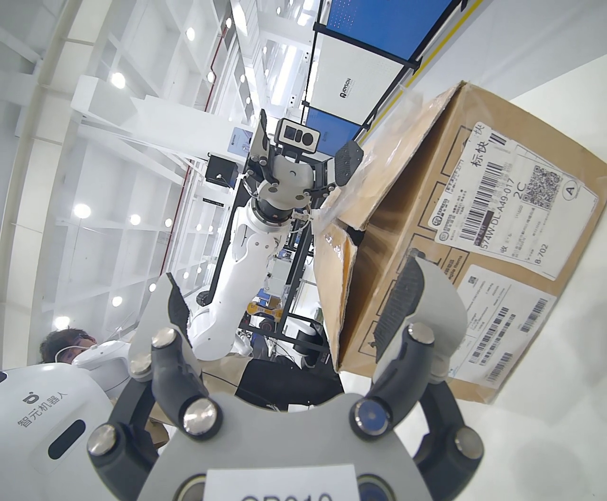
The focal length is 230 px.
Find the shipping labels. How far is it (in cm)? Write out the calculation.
Position in the image: (518, 189)
Endpoints: (490, 257), (540, 156)
Size in the image = √((540 - 490)² + (257 - 156)²) = 113 px
Actual size ≈ 8.2 cm
Distance from the camera = focal length · actual size / size in the image = 230 · 8.2 / 113 = 16.7 cm
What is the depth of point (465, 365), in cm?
19.8
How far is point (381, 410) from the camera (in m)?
0.06
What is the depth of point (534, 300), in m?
0.18
